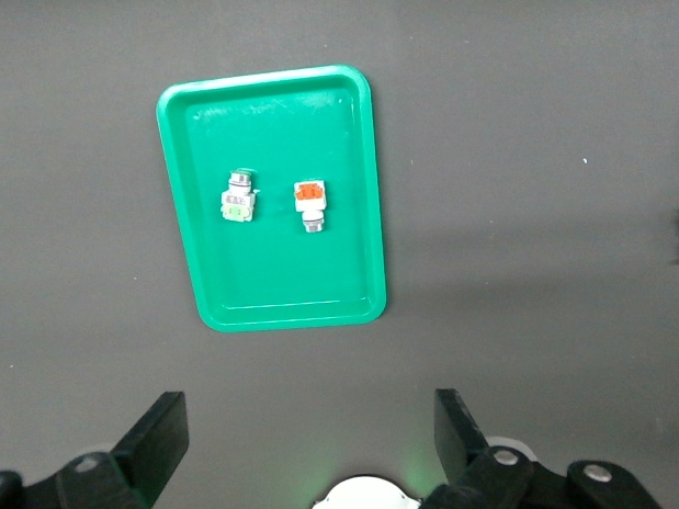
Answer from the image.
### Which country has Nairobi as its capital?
Kenya

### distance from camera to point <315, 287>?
Estimated at 60.6 cm.

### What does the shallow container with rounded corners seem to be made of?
Plastic

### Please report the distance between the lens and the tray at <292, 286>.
The camera is 60.7 cm from the tray at <292, 286>.

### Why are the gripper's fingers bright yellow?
They aren't yellow; they're black.

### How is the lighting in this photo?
The lighting is fairly soft and even, with only faint shadows on the grey surface.

